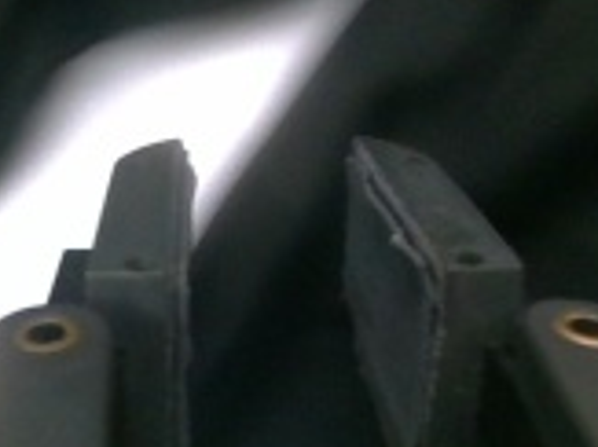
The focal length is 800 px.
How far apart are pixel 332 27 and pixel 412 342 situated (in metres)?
0.077

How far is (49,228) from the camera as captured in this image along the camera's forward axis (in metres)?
0.124

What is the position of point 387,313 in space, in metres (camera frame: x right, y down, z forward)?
(0.009, 0.010, 0.089)

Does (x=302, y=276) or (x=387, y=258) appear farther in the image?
(x=302, y=276)

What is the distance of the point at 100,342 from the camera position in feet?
0.224

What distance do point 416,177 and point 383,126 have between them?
3.9 centimetres

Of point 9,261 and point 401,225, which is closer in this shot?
point 401,225

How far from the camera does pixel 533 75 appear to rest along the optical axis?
0.440ft

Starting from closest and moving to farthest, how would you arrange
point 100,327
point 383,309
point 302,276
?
point 100,327
point 383,309
point 302,276

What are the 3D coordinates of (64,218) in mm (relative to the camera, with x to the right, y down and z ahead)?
(-37, -1, 124)

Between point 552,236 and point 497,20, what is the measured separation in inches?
1.64

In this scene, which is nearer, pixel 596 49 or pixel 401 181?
pixel 401 181

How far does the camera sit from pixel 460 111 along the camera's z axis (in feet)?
0.432

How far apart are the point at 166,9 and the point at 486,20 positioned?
0.193 ft

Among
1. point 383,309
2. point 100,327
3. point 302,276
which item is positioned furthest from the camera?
point 302,276

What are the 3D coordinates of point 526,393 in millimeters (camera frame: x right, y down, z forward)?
(18, 14, 70)

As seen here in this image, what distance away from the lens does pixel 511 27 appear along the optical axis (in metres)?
0.141

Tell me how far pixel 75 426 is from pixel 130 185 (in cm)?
3.9

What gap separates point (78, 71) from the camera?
0.460 ft

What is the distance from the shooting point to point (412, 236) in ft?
0.273

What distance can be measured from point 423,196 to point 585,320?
2.1 cm

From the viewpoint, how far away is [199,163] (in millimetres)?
127

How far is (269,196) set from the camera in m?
0.122
